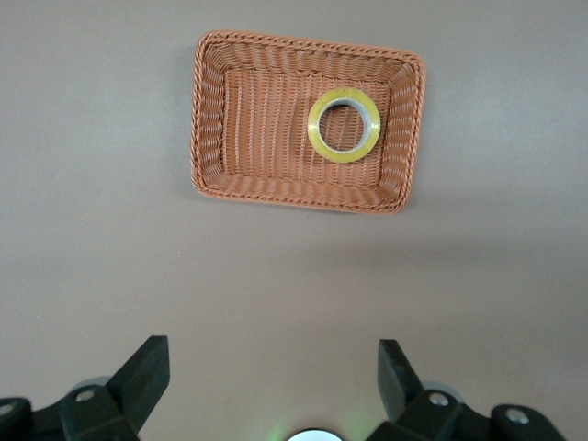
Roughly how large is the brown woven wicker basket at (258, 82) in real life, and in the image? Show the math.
Real size ≈ 34.1 cm
Opposite edges: (193, 111), (417, 134)
Apparent size = √((417 − 193)² + (134 − 111)²) = 225 px
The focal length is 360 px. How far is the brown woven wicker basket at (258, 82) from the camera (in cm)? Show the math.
Distance = focal length × real size / apparent size = 360 × 34.1 / 225 = 54.6 cm
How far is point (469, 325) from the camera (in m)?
0.66
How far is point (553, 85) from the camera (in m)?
0.59
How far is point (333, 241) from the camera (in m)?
0.63
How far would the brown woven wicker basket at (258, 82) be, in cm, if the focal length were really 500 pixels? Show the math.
Distance = focal length × real size / apparent size = 500 × 34.1 / 225 = 75.8 cm
